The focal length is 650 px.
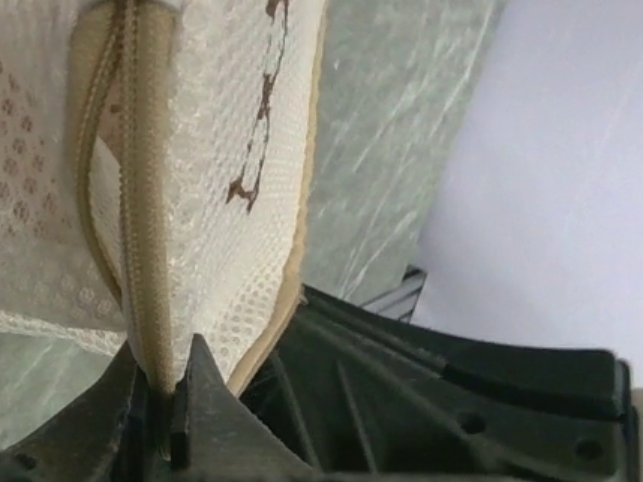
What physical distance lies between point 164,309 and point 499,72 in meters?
0.608

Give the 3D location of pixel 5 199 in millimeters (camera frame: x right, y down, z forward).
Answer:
(-63, -9, 121)

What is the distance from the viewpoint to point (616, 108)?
2.027ft

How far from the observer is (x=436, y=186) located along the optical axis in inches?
25.56

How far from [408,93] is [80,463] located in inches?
18.21

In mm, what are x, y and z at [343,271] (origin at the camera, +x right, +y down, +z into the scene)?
(16, 25, 544)

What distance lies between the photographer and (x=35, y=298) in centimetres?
12.6

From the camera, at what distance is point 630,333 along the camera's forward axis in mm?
642

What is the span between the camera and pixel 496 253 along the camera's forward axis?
2.272 ft

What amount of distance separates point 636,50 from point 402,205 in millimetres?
230

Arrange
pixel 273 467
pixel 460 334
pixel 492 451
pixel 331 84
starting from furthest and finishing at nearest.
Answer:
pixel 460 334 > pixel 331 84 > pixel 492 451 > pixel 273 467

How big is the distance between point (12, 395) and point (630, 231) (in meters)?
0.545

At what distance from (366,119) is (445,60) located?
11.5cm

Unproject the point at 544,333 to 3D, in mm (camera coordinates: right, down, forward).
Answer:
(214, 91, 682)

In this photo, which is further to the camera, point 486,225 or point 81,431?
point 486,225

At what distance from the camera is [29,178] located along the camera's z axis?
0.121 m

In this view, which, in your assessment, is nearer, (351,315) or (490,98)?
(351,315)

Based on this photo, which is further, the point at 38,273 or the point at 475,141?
the point at 475,141

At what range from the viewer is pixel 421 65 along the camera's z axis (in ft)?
1.652

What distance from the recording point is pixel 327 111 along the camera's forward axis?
411 millimetres

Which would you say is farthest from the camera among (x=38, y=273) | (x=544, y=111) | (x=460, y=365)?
(x=544, y=111)

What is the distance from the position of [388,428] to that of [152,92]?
160 mm

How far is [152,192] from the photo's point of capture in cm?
10.0
